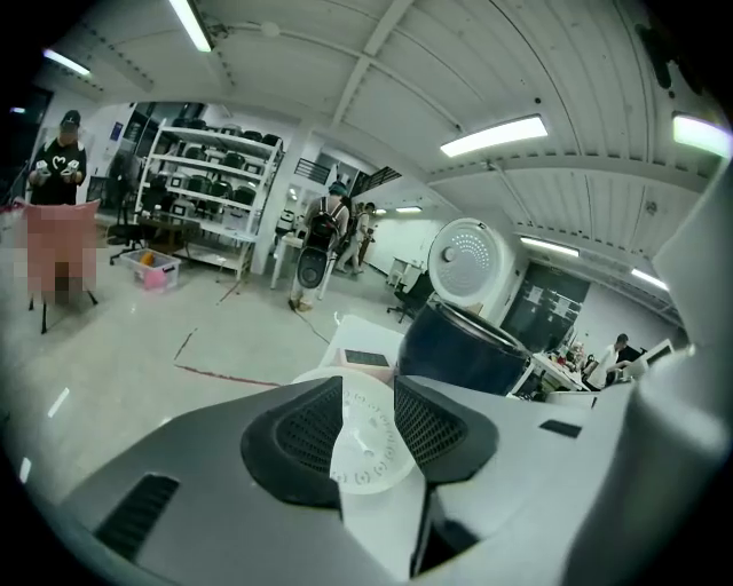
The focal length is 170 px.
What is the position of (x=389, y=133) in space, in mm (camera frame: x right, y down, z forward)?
(349, -2528, 2156)

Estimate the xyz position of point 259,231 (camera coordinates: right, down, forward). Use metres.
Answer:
(-1.682, -0.944, 2.350)

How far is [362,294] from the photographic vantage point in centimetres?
355.7

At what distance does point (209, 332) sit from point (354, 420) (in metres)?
1.51

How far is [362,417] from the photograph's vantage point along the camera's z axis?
0.28m

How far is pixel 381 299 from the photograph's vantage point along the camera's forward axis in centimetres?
378.2

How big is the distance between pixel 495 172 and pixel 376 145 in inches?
78.50

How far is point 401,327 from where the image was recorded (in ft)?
9.06

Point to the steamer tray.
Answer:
[369,442]

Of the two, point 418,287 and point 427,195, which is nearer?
point 418,287

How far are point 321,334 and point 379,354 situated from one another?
1.47m

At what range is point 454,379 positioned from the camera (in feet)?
0.91

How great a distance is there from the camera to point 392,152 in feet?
8.62

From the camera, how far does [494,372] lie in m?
0.25

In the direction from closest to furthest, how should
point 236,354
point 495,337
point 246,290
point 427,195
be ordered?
1. point 495,337
2. point 236,354
3. point 246,290
4. point 427,195

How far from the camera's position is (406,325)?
2.91 metres

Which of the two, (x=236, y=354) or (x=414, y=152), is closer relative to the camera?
(x=236, y=354)

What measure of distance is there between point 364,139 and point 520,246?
13.993 feet
